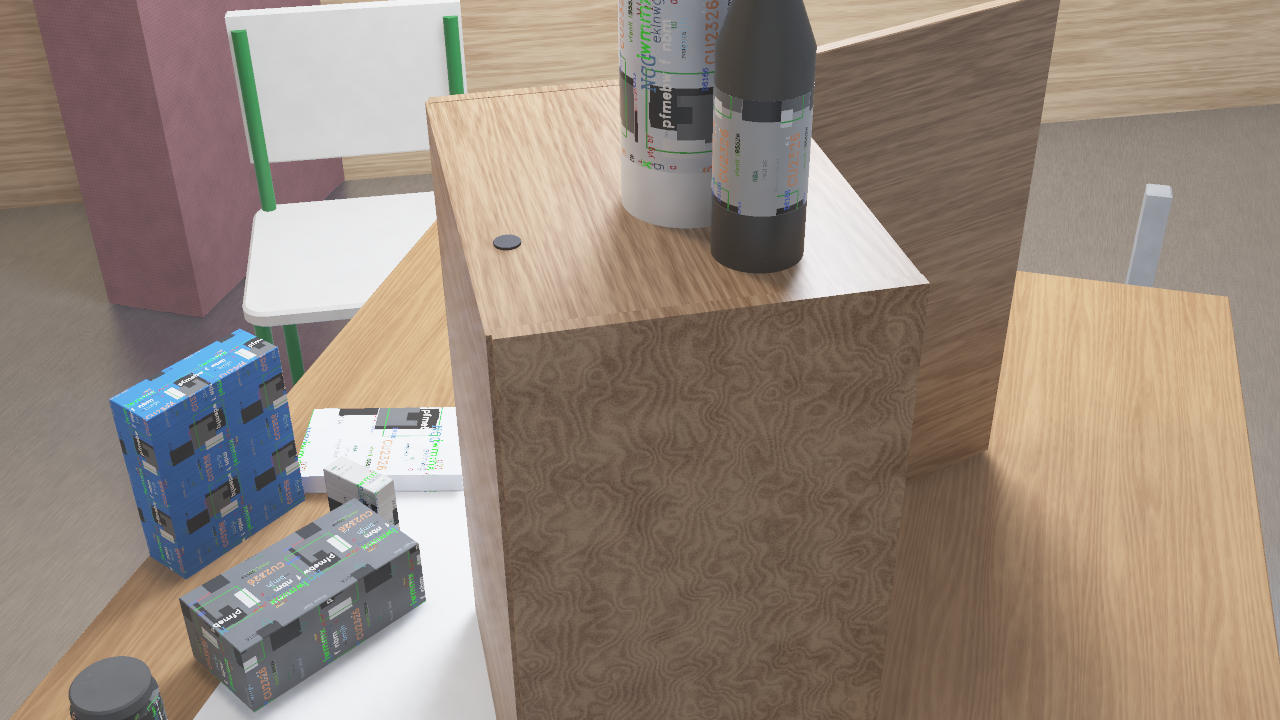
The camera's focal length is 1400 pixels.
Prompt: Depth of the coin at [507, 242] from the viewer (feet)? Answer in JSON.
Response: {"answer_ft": 3.0}

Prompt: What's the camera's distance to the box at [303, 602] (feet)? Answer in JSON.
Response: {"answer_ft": 4.3}

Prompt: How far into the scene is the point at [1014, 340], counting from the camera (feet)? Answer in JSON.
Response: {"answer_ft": 6.0}

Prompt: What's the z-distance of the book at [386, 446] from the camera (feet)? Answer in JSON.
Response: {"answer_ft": 5.2}

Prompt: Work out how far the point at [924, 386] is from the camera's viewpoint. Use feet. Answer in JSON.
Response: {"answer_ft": 4.9}

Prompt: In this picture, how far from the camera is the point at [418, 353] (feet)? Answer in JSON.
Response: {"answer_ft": 5.9}

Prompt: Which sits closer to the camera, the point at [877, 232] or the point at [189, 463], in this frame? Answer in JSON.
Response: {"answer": "point at [877, 232]"}

